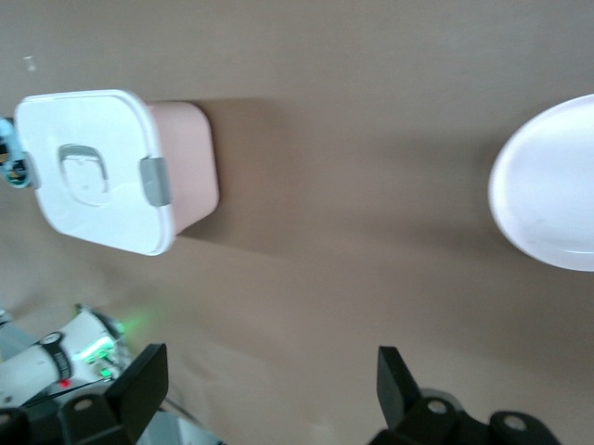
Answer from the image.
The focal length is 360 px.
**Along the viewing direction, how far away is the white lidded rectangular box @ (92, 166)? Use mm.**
530 mm

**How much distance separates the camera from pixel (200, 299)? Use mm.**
756 mm

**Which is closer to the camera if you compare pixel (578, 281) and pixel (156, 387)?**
pixel (156, 387)

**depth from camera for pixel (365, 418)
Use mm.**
635 mm

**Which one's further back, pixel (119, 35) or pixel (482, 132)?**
pixel (119, 35)

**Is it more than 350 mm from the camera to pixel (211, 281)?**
yes

